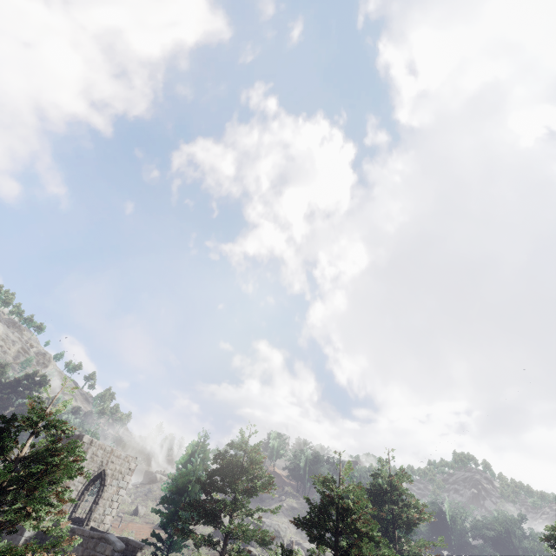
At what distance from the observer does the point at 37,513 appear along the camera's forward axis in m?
8.15

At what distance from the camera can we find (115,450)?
854 inches

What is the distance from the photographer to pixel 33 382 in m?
45.7

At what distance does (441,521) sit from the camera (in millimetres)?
50188

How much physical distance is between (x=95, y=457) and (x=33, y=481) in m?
14.8

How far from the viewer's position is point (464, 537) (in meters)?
47.6

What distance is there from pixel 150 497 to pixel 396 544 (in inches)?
2697

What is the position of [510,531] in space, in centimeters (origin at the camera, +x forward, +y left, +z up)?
(4834, -4041, -4404)

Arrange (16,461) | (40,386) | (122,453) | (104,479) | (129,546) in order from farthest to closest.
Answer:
(40,386) → (122,453) → (104,479) → (129,546) → (16,461)

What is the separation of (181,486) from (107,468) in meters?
6.37

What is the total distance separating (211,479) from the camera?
1914cm

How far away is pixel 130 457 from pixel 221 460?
913cm

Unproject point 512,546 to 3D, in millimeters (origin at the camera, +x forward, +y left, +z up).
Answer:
(47781, -40390, -46213)

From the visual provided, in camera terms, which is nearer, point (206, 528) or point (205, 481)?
point (205, 481)

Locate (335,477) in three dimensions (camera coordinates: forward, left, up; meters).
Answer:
(66.81, -13.88, -47.92)

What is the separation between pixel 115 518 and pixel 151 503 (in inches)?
633

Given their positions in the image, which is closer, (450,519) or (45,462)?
(45,462)

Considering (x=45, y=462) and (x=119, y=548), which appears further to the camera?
(x=119, y=548)

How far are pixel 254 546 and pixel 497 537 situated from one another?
4381 cm

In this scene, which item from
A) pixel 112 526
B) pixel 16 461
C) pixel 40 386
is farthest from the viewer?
pixel 40 386

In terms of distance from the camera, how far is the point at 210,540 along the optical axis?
52.1 ft

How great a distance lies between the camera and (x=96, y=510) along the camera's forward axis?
1984 centimetres

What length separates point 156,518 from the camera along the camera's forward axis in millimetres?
48219
